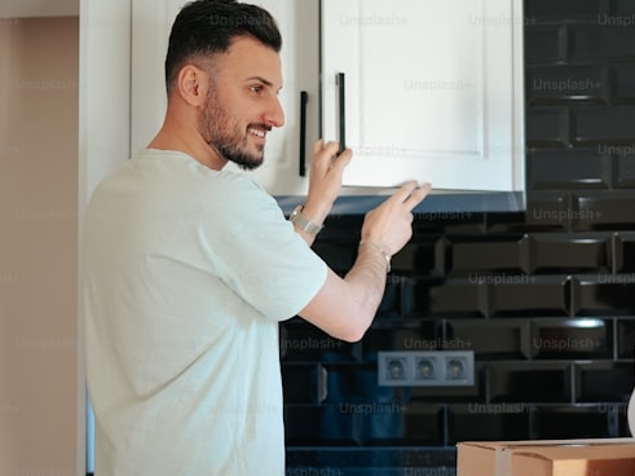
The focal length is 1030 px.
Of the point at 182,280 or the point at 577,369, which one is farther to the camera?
the point at 577,369

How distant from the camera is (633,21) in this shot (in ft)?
8.63

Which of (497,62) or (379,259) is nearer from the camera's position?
(379,259)

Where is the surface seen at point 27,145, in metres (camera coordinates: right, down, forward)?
(-0.77, -0.24, 2.89)

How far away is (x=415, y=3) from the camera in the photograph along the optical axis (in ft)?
7.67

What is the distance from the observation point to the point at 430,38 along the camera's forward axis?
7.64 feet

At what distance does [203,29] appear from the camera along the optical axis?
191 cm

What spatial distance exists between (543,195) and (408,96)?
0.53 m

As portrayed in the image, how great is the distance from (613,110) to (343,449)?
1.12 metres

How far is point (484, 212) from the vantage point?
2627mm

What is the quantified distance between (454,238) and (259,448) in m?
1.10

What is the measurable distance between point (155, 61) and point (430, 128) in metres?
0.63

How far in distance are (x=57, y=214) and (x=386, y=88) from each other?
3.38 ft

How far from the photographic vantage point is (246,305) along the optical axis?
1726 millimetres

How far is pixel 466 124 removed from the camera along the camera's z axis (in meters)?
2.32

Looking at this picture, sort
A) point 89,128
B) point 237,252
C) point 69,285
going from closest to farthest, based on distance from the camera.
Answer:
point 237,252
point 89,128
point 69,285

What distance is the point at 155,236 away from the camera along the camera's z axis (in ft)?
5.54

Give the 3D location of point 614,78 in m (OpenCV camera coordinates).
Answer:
(0.77, -0.41, 2.62)

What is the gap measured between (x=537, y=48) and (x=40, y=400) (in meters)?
1.60

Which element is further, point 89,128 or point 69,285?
point 69,285

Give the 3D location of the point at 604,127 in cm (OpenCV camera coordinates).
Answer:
(74, -29, 261)

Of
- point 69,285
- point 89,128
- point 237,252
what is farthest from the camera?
point 69,285

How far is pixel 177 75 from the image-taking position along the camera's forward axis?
6.21ft
